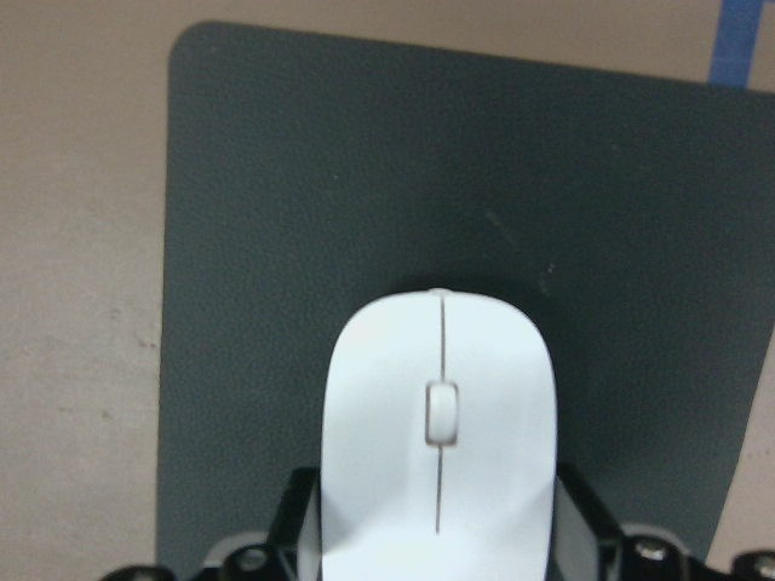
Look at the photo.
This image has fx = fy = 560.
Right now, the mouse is 3 cm from the gripper tips.
